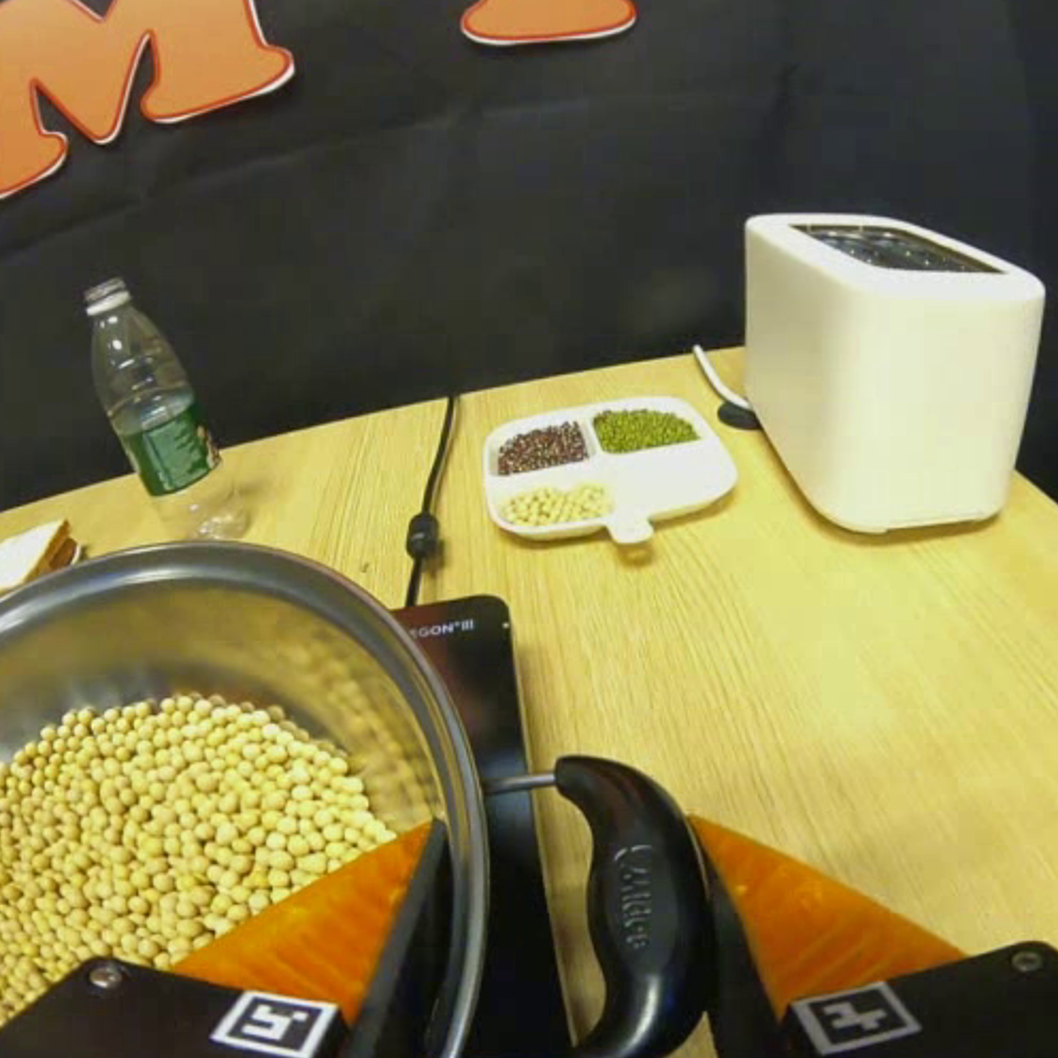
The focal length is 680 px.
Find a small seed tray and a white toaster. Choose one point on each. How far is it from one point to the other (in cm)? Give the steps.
Small seed tray: pixel (658, 482), depth ≈ 39.7 cm
White toaster: pixel (895, 322), depth ≈ 24.9 cm
Difference in the image plane ≈ 10.5 cm
Depth difference = 39.7 − 24.9 = 14.8 cm
Straight-line distance = √(difference in the image plane² + depth difference²) = √(10.5² + 14.8²) = 18.1 cm
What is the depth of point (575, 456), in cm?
44.0
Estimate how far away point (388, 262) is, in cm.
56.2
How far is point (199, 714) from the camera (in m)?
0.229
